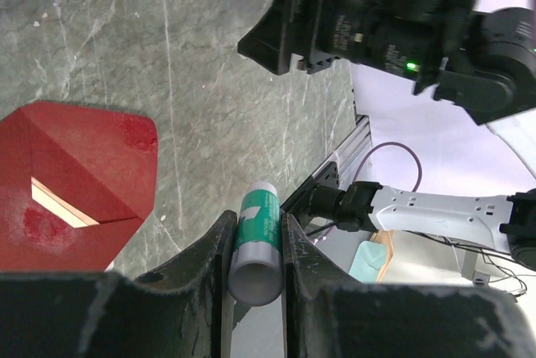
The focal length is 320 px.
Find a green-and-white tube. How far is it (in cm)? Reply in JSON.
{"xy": [255, 275], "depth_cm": 8.0}
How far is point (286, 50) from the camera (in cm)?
32.5
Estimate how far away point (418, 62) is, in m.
0.276
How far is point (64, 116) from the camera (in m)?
0.291
